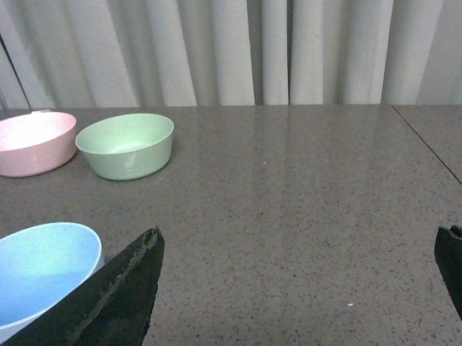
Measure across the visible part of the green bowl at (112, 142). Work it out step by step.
Physical size: about 10.0 cm
Edges: (83, 153), (171, 141)
Apparent size = sqrt((171 - 83)^2 + (153 - 141)^2) = 89 px
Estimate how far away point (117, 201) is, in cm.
37.4
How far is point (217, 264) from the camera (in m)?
0.29
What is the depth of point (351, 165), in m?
0.44
